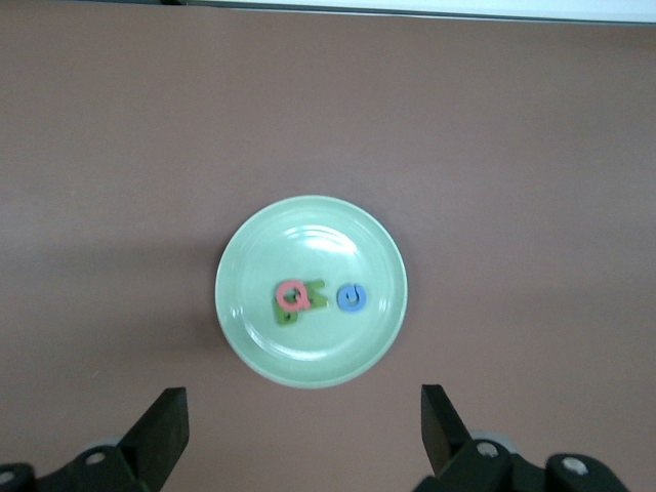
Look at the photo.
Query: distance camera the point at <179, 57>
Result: ~40.6cm.
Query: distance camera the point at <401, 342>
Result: ~44.1cm.
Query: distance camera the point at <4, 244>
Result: ~39.7cm.
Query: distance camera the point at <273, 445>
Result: ~43.1cm.
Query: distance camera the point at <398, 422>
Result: ~44.3cm.
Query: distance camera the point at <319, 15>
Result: ~41.8cm.
